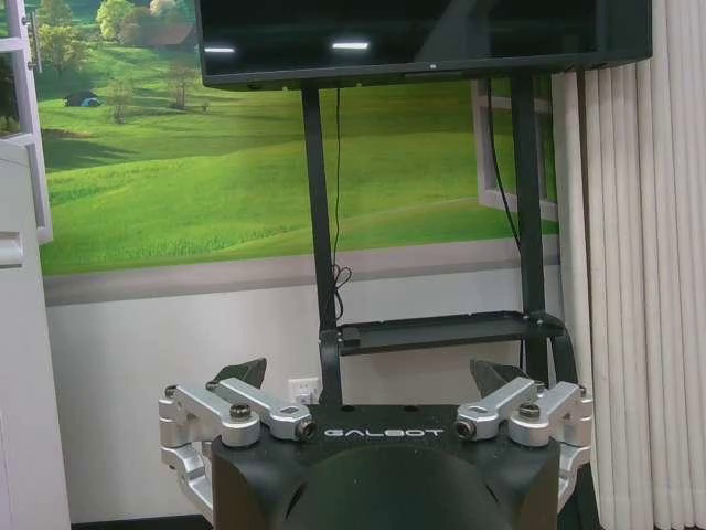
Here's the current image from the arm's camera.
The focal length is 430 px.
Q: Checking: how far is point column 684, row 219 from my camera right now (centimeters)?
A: 102.6 centimeters
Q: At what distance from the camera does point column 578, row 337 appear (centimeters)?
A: 106.0 centimeters
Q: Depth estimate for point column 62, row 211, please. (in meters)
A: 1.167 meters
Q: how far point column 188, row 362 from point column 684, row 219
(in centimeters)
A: 131.9 centimeters
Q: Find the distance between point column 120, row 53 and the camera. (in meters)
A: 1.141 meters
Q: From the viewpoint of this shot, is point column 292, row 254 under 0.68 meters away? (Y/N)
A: N
